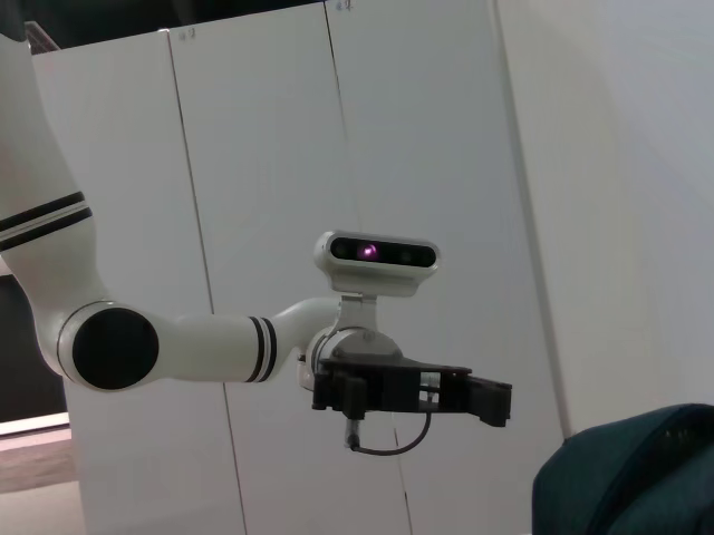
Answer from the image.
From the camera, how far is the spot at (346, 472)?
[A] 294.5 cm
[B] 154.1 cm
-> B
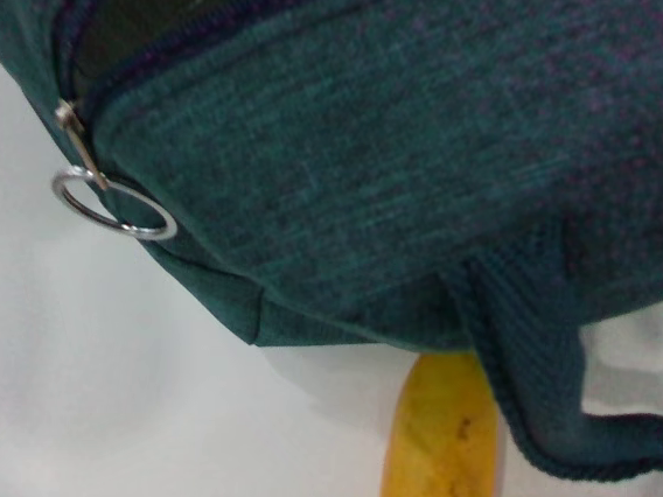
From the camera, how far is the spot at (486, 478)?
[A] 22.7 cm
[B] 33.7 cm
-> A
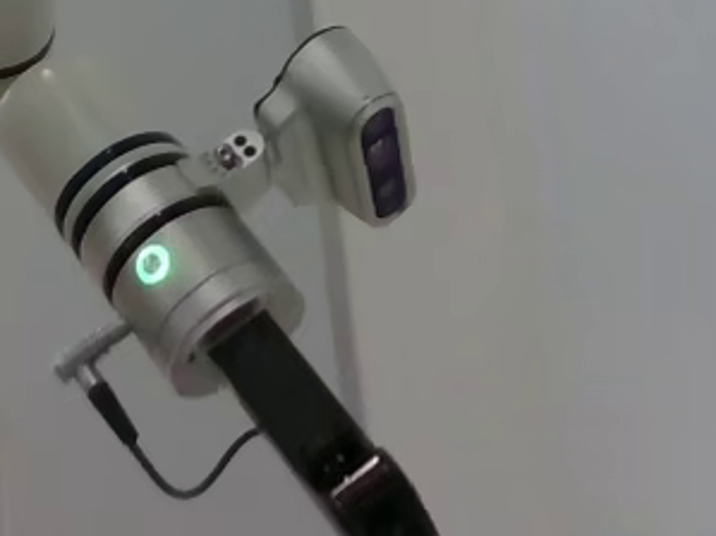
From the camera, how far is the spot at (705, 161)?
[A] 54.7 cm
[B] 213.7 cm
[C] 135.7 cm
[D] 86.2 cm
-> D
